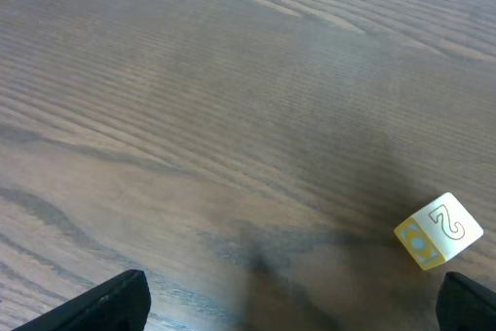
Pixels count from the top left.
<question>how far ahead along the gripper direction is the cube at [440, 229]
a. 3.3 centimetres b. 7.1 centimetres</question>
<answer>b.</answer>
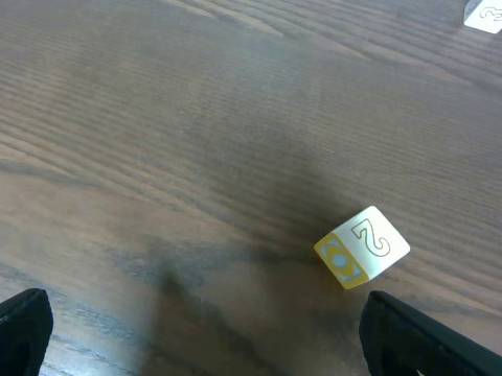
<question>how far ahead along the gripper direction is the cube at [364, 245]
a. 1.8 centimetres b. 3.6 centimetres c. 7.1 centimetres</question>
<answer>c.</answer>
